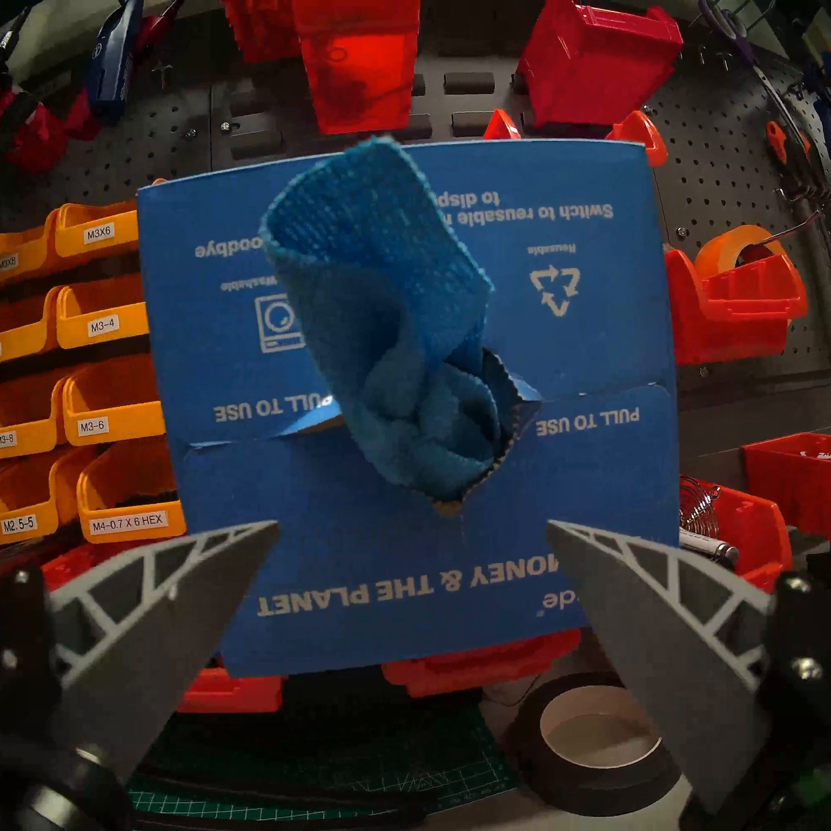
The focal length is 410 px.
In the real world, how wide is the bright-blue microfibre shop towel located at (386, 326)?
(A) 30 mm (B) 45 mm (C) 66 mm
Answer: B
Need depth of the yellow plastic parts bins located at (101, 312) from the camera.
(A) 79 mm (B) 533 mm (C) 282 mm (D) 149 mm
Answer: C
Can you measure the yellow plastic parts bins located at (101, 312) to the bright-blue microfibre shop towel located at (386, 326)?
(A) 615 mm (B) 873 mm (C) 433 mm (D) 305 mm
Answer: D
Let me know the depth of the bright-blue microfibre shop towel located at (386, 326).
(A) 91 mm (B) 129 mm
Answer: A
